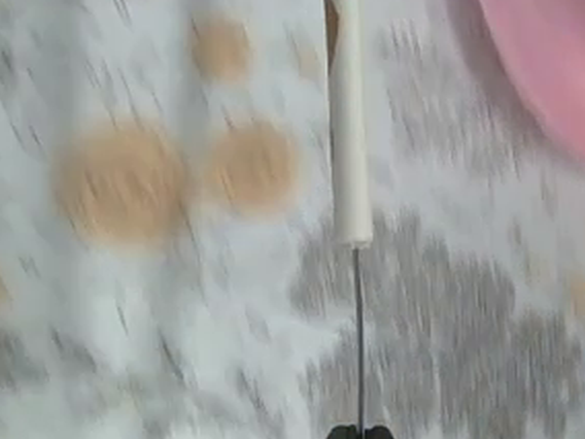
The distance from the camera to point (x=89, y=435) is 26 cm.
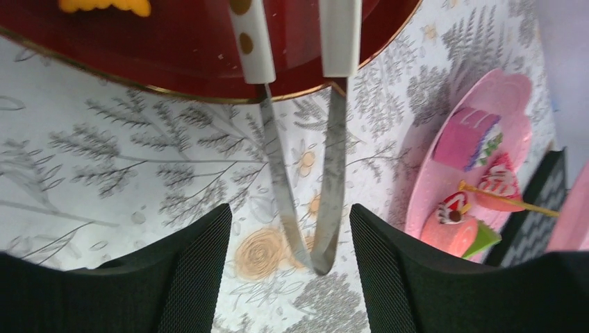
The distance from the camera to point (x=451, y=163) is 28 cm.
